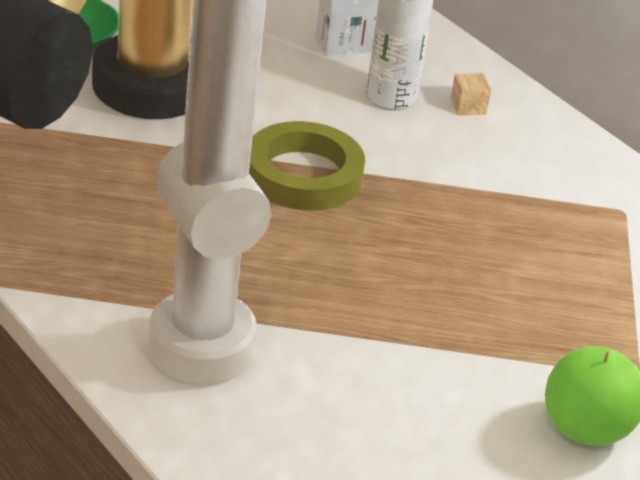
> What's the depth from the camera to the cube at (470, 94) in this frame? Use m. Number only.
1.64
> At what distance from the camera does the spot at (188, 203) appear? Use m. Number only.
1.20
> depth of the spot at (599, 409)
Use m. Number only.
1.24
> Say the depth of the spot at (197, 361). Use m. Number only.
1.28
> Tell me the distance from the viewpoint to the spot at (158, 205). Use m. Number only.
1.48
